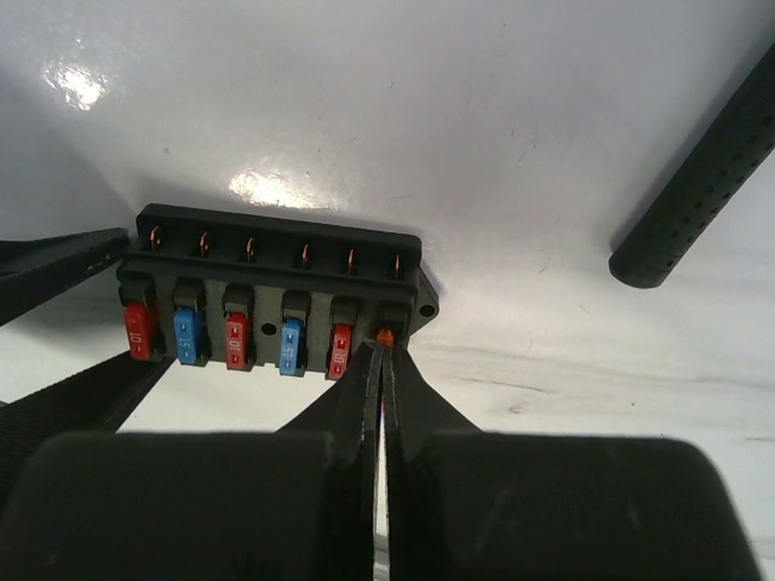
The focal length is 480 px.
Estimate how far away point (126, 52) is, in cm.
12.9
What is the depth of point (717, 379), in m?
0.202
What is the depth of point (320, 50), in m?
0.128
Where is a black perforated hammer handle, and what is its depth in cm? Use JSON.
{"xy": [739, 139], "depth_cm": 12.8}
